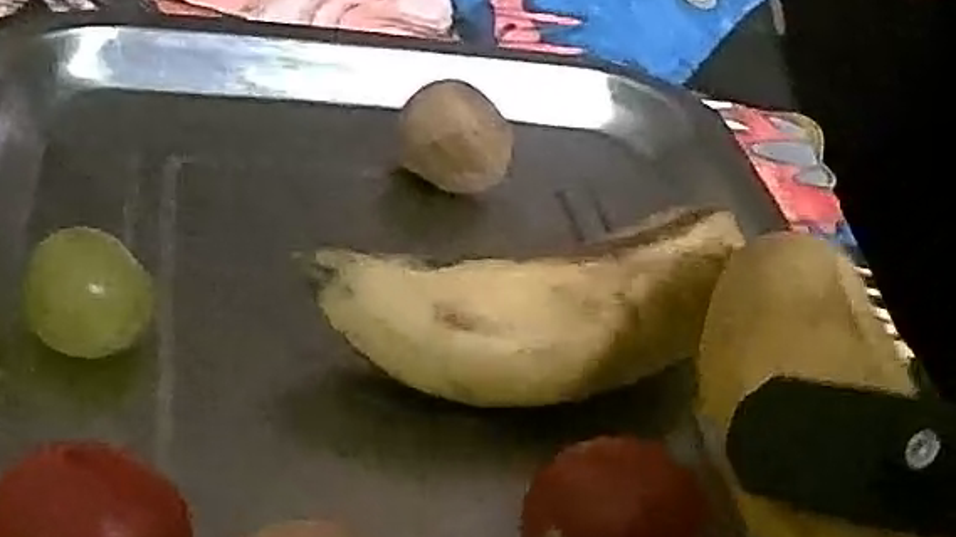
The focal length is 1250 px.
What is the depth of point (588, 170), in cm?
32.8
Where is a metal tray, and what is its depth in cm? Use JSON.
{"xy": [227, 156], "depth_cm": 30.8}
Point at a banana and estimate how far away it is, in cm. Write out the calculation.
Position in the image: (602, 314)
Edges: (526, 259), (543, 405)
Size in pixels = √((543 − 526)² + (405 − 259)²) = 147 px
Physical size ≈ 2.8 cm
Distance from the camera = focal length × physical size / size in pixels = 1250 × 2.8 / 147 = 23.8 cm
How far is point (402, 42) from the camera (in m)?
0.35
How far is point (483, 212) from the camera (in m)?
0.31
